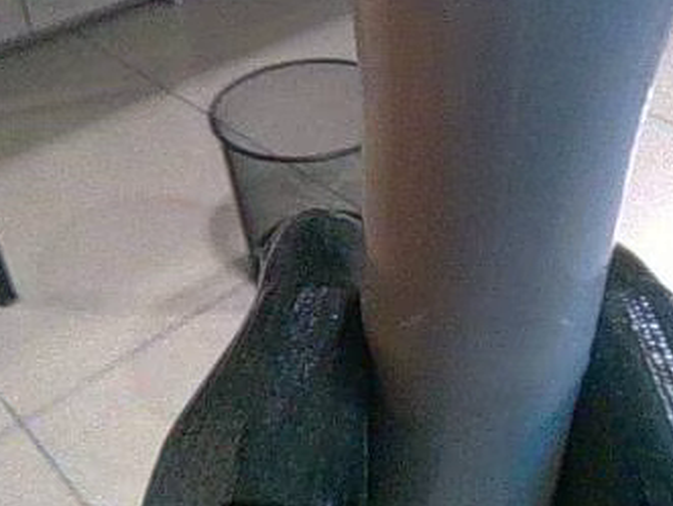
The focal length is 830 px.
Of the surface at [625, 387] and the surface at [312, 194], the camera is closer to the surface at [625, 387].
From the lens, the surface at [108, 356] is about 39 in away.
Comparing the surface at [92, 393] with the surface at [531, 383], the object at greater depth is the surface at [92, 393].
Between the surface at [283, 84] and the surface at [66, 301], the distance is 15 in.
The camera is separated from the surface at [283, 84] by 40 in.
